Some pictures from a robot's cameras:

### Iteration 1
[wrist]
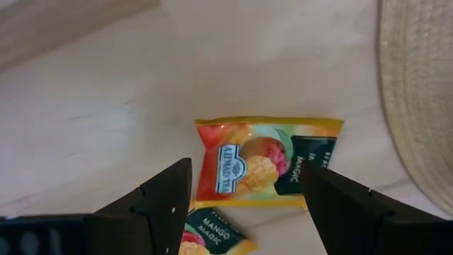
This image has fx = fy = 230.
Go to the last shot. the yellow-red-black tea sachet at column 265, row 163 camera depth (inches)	5.4
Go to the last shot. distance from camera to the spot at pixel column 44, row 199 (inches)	5.7

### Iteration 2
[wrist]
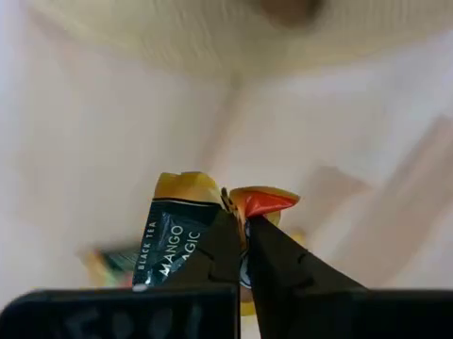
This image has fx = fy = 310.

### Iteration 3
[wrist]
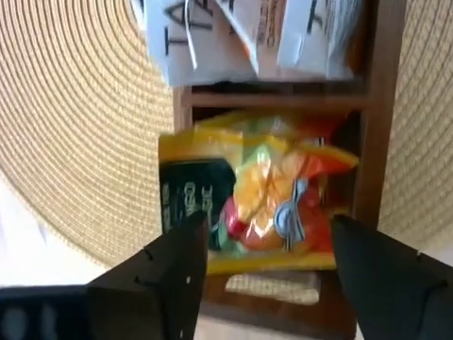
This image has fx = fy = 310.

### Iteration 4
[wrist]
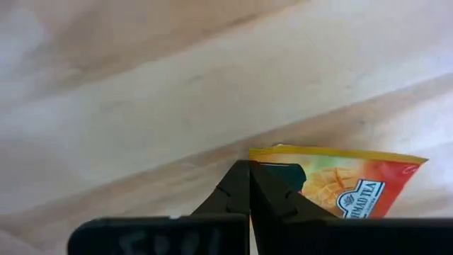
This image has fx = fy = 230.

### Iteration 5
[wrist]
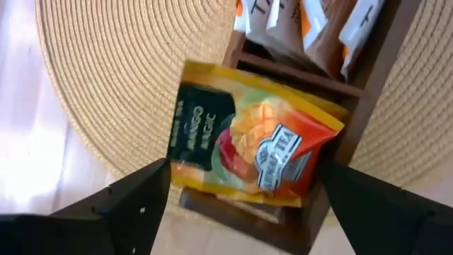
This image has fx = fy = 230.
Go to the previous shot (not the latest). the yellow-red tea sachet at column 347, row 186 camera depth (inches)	4.3
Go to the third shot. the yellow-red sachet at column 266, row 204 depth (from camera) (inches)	4.7
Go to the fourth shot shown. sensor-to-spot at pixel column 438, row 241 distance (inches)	1.4
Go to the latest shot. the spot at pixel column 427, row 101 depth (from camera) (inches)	5.9
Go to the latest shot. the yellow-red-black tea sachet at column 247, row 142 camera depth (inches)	4.1
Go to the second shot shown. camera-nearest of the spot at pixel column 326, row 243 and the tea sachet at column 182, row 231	tea sachet at column 182, row 231
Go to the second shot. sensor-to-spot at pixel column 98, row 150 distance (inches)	7.3
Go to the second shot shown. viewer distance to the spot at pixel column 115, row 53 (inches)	6.4
